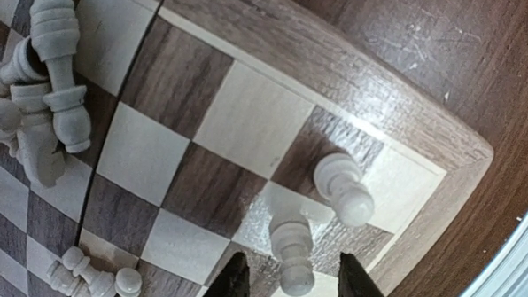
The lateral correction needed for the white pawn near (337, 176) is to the right.
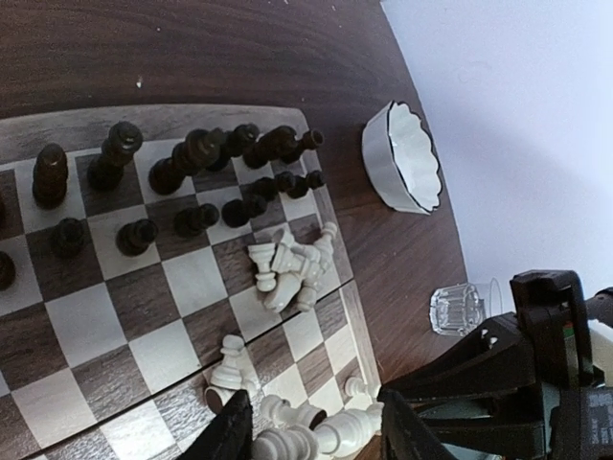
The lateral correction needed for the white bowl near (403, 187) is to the right.
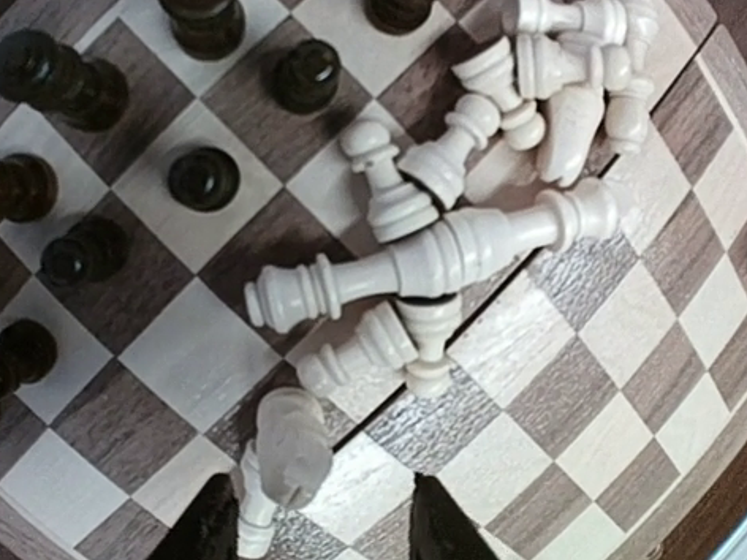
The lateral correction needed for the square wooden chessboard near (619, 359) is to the right.
